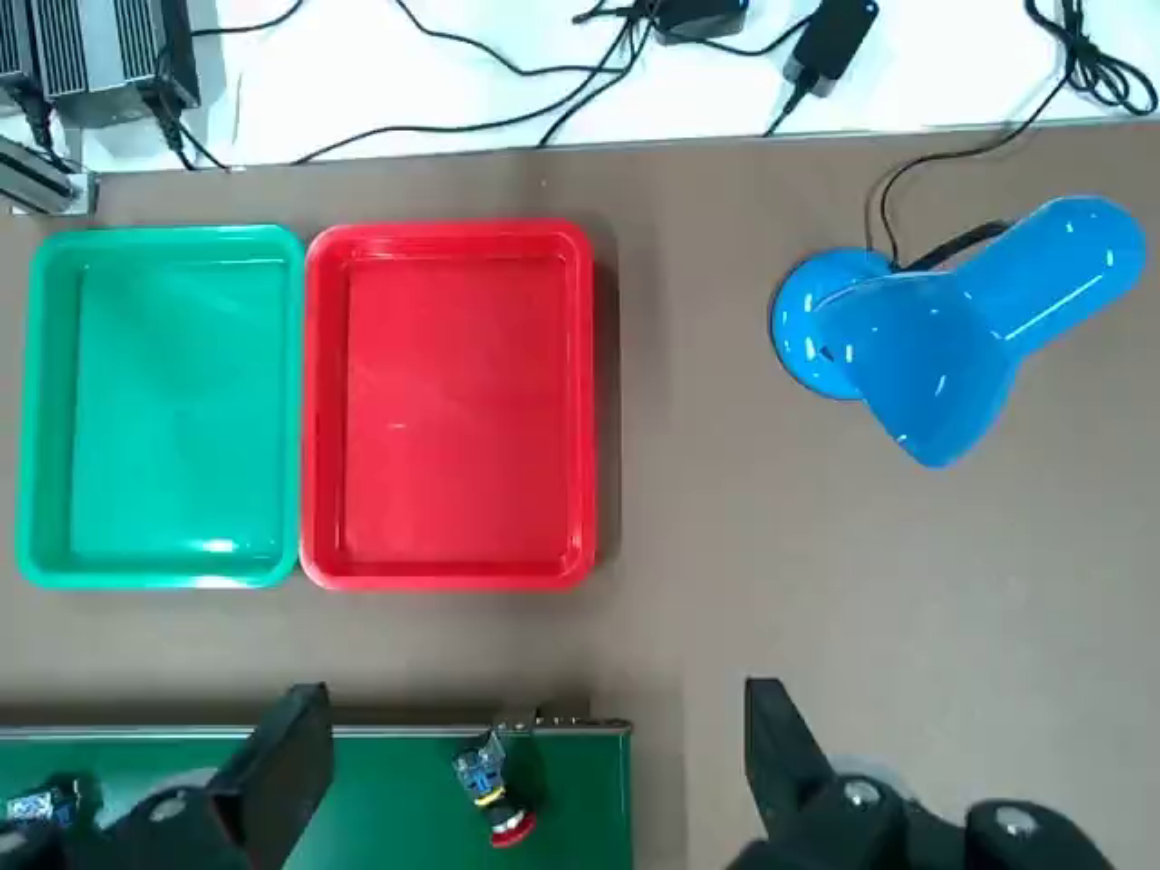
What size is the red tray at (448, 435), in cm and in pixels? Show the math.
True span ≈ 32.4 cm
Edges: (448, 225), (448, 589)
Apparent span = 589 − 225 = 364 px
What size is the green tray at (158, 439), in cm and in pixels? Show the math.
True span ≈ 32.8 cm
Edges: (155, 585), (164, 228)
Apparent span = √((164 − 155)² + (585 − 228)²) = 357 px
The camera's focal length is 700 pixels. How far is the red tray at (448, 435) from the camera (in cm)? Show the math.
Distance = focal length × true span / apparent span = 700 × 32.4 / 364 = 62.3 cm
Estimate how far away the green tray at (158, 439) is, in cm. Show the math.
Distance = focal length × true span / apparent span = 700 × 32.8 / 357 = 64.3 cm
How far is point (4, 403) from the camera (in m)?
0.673
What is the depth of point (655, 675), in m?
0.627
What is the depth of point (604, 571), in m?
0.636
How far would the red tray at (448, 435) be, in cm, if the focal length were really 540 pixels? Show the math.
Distance = focal length × true span / apparent span = 540 × 32.4 / 364 = 48.1 cm
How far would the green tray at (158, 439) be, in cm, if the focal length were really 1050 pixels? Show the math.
Distance = focal length × true span / apparent span = 1050 × 32.8 / 357 = 96.5 cm
